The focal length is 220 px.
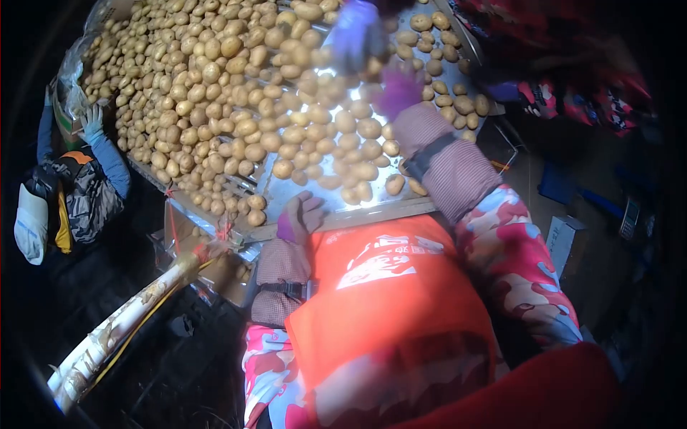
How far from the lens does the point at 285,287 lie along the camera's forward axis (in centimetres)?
40.0

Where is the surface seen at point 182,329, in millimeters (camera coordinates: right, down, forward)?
(-1728, 1246, 1757)

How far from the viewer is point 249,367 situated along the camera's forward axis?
0.936 feet

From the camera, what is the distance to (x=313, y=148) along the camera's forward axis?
48.3cm

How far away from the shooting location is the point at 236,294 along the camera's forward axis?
752 millimetres

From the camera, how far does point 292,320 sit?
0.220m

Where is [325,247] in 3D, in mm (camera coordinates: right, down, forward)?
(-28, 70, 510)

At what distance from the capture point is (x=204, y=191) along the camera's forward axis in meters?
0.543

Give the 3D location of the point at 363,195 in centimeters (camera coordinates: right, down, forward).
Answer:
(5.7, -5.0, 50.0)

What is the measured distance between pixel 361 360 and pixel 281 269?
298 millimetres

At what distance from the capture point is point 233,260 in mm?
757

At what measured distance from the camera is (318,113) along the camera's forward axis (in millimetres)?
454

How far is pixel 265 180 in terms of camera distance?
543mm

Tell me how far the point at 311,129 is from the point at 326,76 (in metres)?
0.126
